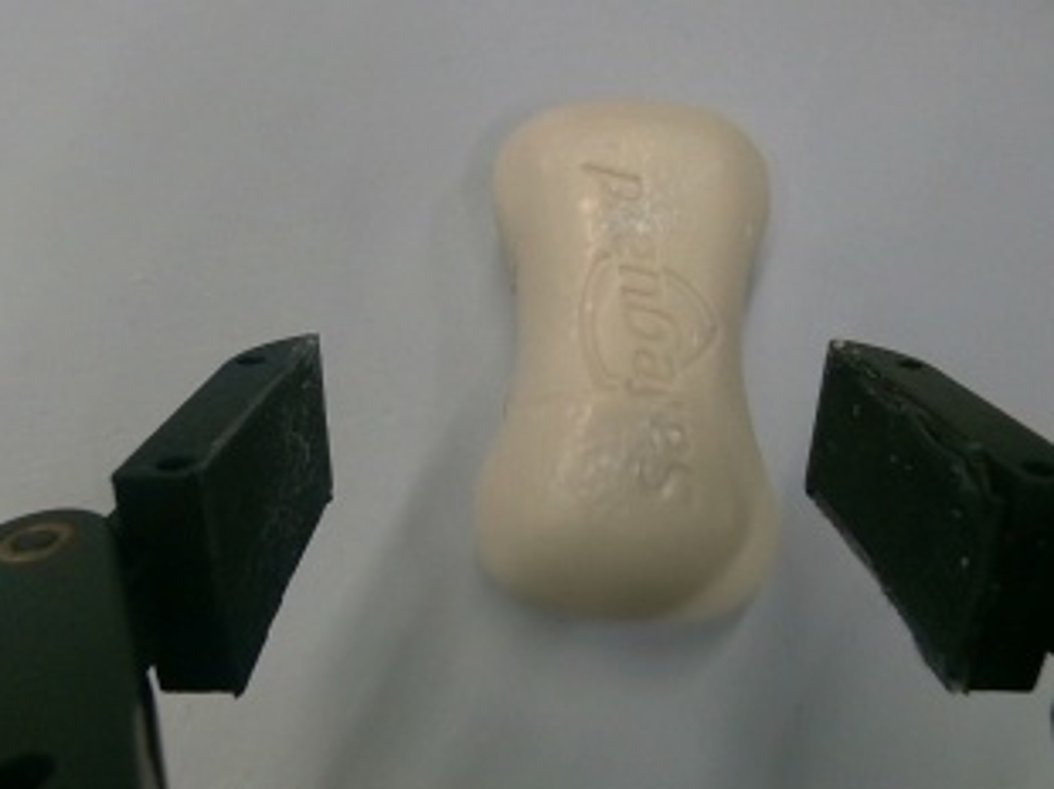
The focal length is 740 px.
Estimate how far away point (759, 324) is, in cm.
15.5
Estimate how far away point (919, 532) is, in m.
0.08
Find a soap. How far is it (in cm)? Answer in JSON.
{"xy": [627, 515], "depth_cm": 11.7}
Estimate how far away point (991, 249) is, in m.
0.16
